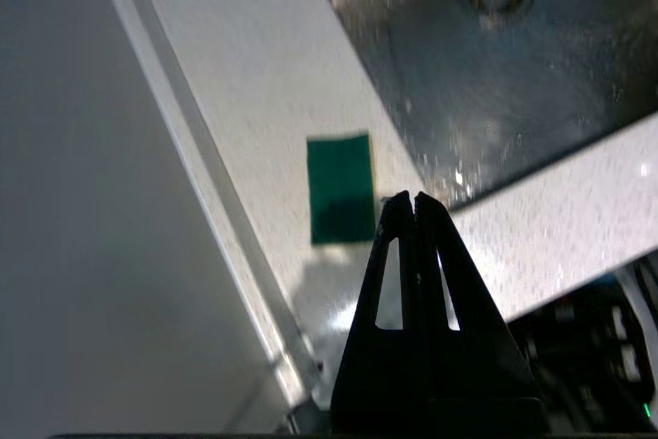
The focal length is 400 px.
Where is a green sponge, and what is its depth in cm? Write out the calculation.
Pixel: (340, 185)
Endpoints: (338, 138), (344, 243)
Size in pixels = √((344 − 338)² + (243 − 138)²) = 105 px
Real size ≈ 8.7 cm
Depth = focal length × real size ÷ size in pixels = 400 × 8.7 ÷ 105 = 33.1 cm
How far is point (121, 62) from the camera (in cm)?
31.1
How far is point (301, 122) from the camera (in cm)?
35.5
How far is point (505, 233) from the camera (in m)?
0.34
